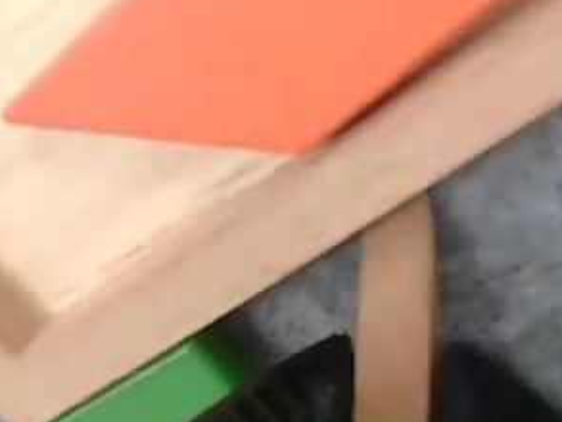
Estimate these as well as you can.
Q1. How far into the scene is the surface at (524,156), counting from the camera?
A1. Somewhere near 11.3 centimetres.

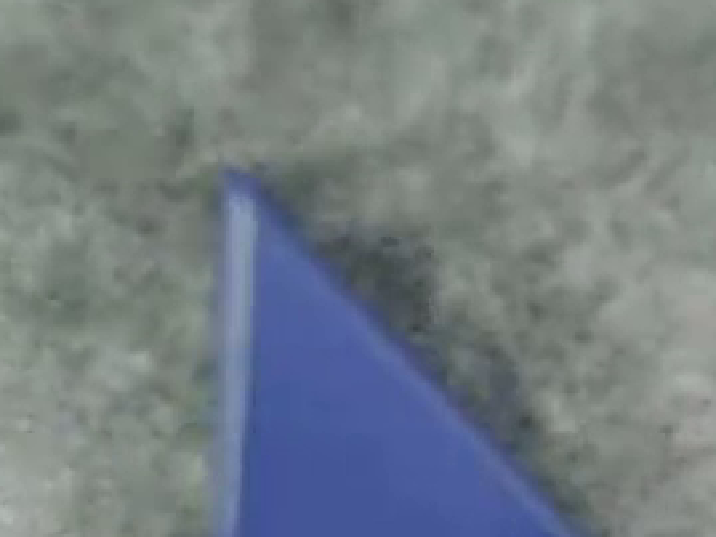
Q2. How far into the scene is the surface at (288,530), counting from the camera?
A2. Somewhere near 11.4 centimetres.

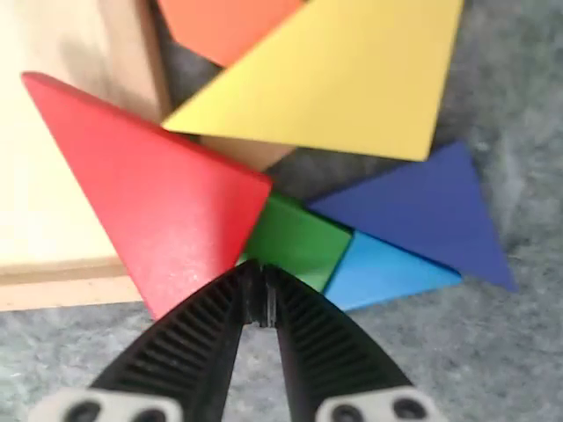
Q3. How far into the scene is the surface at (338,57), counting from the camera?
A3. Somewhere near 10.9 centimetres.

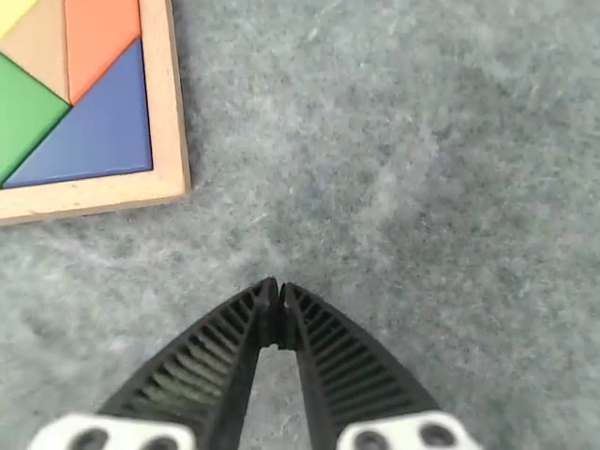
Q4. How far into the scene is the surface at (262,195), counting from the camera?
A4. Somewhere near 15.2 centimetres.

